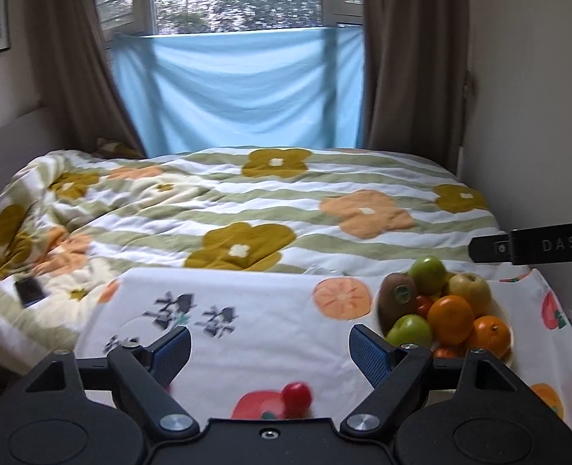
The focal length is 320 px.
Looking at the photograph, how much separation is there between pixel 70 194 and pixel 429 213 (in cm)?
131.5

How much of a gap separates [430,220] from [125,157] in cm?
150.1

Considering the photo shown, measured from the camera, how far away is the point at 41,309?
2.014ft

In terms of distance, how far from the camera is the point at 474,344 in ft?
1.002

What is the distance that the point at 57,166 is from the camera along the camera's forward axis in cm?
101.1

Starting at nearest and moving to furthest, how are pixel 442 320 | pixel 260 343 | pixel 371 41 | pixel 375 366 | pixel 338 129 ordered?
pixel 375 366
pixel 442 320
pixel 260 343
pixel 371 41
pixel 338 129

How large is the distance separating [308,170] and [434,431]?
1.186 meters

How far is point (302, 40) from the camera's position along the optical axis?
1.378m

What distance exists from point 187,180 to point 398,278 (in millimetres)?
982

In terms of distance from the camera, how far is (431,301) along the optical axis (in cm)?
37.0

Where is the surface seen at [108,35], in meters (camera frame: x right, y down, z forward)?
(-0.929, -1.096, 1.271)

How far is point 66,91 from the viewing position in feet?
4.260

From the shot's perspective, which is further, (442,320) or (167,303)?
(167,303)

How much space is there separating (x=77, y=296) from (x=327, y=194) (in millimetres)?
832

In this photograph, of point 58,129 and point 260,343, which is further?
point 58,129

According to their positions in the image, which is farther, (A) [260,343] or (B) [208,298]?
(B) [208,298]

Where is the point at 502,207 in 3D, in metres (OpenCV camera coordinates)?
(0.895, -0.121, 1.083)

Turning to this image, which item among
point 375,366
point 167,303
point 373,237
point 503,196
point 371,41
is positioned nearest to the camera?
point 375,366

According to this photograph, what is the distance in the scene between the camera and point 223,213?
0.992m

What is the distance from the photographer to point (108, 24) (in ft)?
4.082

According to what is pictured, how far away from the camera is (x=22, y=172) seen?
0.797m

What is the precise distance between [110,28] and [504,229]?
213.4cm

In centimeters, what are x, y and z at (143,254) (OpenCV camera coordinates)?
(-40.3, 5.8, 83.5)
